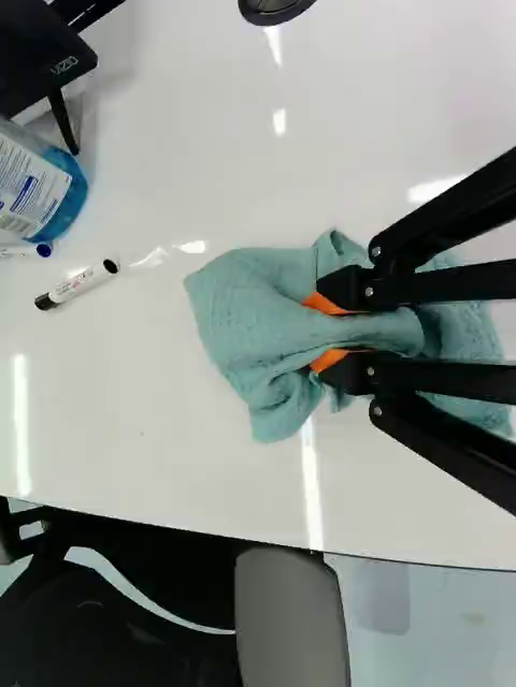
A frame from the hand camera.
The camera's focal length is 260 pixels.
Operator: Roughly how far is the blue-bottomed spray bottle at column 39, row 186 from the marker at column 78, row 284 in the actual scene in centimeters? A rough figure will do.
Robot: About 10 cm, straight-line.
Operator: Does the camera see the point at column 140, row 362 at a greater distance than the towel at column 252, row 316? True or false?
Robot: true
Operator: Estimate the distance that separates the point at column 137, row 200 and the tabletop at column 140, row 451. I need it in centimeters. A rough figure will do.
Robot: roughly 26 cm
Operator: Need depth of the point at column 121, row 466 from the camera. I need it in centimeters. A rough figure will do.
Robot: Maybe 27 cm.
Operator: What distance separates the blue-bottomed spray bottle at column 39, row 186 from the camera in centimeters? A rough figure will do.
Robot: 26 cm, roughly.
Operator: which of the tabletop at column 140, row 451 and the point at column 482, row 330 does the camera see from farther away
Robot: The tabletop at column 140, row 451 is the farther one.
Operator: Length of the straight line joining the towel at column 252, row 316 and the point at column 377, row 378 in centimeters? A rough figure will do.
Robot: About 7 cm, straight-line.
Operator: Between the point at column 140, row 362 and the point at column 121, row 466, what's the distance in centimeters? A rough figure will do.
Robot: About 12 cm apart.
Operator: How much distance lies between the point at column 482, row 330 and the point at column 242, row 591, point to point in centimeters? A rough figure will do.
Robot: About 29 cm.
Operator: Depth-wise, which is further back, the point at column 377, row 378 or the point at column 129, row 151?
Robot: The point at column 129, row 151.
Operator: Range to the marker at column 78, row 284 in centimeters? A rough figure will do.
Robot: The camera is 28 cm from the marker at column 78, row 284.
